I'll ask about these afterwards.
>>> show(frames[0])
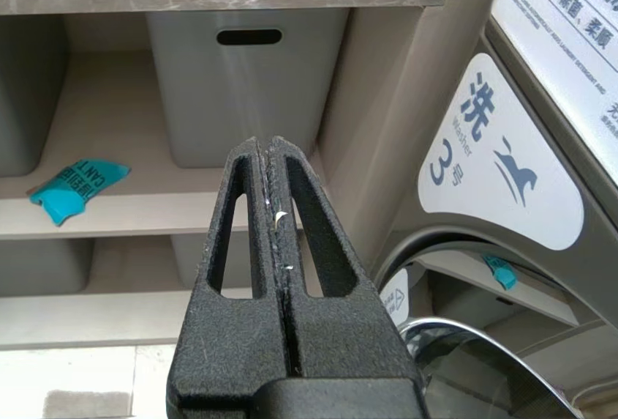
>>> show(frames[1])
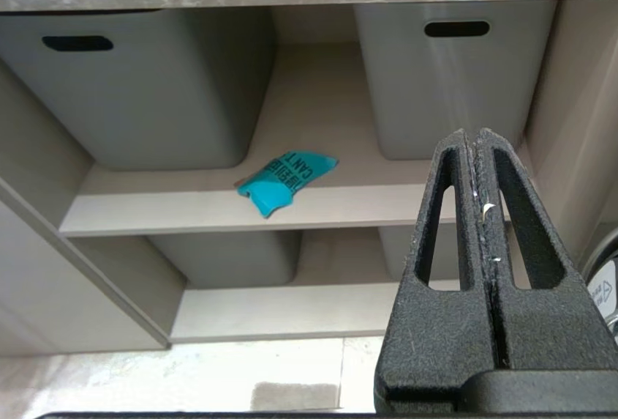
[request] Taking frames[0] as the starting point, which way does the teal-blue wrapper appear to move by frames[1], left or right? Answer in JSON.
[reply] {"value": "right"}
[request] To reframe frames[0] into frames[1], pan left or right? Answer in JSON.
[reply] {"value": "left"}
